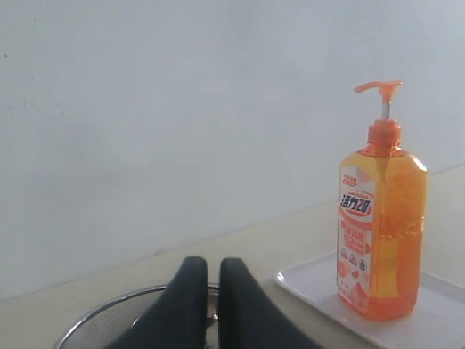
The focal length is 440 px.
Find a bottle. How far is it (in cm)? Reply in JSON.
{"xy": [382, 234], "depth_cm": 47.6}
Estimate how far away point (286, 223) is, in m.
0.827
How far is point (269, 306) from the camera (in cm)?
8.7
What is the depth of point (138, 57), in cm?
63.7
